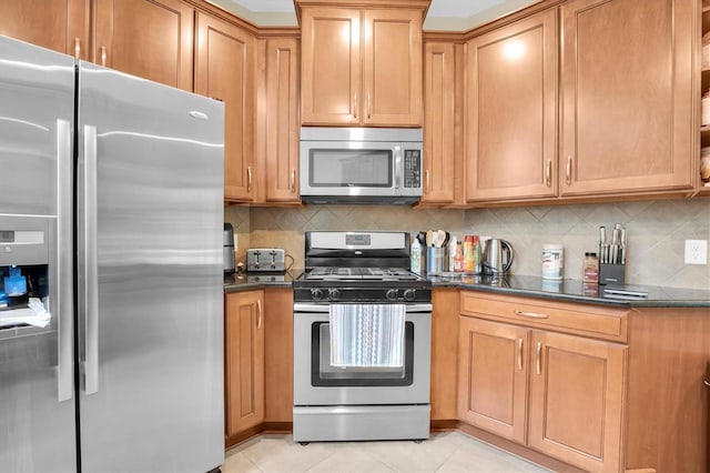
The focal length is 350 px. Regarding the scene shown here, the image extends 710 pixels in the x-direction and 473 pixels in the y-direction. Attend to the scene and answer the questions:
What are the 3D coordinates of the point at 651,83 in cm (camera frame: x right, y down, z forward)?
(138, -71, 161)

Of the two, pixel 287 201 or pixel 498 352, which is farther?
pixel 287 201

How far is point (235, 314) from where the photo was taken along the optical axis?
1.81m

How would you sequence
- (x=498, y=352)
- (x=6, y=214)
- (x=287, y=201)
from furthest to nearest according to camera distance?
(x=287, y=201), (x=498, y=352), (x=6, y=214)

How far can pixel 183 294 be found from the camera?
1.48m

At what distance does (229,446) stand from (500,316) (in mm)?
1611

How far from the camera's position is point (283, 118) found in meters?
2.20

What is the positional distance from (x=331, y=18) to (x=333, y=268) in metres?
1.58

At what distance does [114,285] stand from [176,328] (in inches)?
12.1

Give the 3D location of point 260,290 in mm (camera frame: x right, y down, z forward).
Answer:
(-523, 297, 1914)

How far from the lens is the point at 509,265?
2324 millimetres

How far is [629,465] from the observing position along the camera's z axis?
1.49 meters

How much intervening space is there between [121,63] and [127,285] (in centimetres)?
105

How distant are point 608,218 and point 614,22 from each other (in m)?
1.01

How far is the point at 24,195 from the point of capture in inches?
42.9

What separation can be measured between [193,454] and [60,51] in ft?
5.90

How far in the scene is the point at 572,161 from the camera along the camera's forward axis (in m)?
1.83

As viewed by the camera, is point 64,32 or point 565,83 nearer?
point 64,32

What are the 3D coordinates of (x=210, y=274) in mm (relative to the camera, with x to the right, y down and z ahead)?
(-652, 172, 1562)

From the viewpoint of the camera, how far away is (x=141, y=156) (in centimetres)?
134

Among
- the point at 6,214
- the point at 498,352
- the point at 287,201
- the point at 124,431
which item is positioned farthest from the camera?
the point at 287,201

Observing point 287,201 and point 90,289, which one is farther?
point 287,201

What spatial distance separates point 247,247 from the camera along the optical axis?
252 centimetres
